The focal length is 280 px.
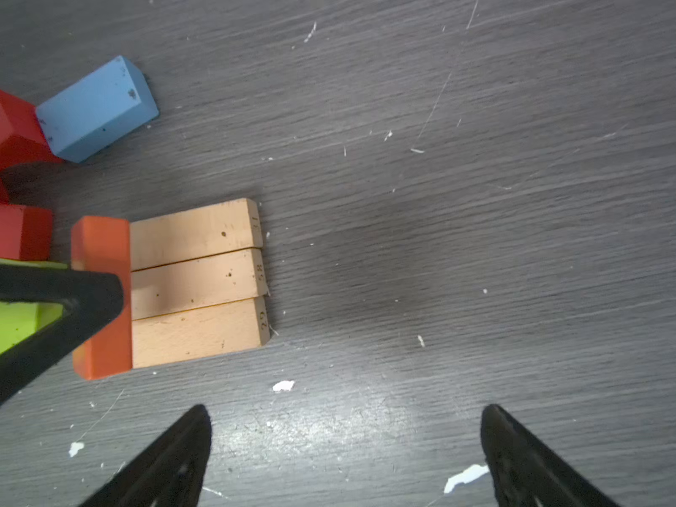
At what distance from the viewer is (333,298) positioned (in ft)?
0.521

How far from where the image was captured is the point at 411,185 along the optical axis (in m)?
0.152

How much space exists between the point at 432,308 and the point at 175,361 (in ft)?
0.464

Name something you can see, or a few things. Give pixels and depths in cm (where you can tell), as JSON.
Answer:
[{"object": "red cube", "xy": [12, 232]}, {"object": "light blue bar", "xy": [94, 109], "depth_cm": 16.7}, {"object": "orange bar", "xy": [104, 247], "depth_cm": 12.5}, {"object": "lime green block", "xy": [19, 320], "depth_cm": 17.0}]

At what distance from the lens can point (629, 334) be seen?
0.134 meters

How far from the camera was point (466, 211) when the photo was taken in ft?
0.482

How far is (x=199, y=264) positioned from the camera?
15.6 cm

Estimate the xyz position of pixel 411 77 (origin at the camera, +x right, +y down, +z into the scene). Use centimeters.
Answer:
(4.0, -8.9, 15.2)

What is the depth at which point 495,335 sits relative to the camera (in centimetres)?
14.4

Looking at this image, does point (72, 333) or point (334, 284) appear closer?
point (72, 333)

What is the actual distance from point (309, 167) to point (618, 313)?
17.4cm

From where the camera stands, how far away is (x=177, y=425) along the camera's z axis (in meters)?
0.085

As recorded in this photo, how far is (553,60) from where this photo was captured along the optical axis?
0.140 metres

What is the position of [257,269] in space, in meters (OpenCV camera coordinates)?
(-0.043, 0.008, 0.155)

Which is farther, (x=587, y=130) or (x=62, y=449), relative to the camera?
(x=62, y=449)

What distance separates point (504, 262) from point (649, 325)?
0.073 meters

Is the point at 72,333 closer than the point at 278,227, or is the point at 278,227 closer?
the point at 72,333

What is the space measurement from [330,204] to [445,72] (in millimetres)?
90
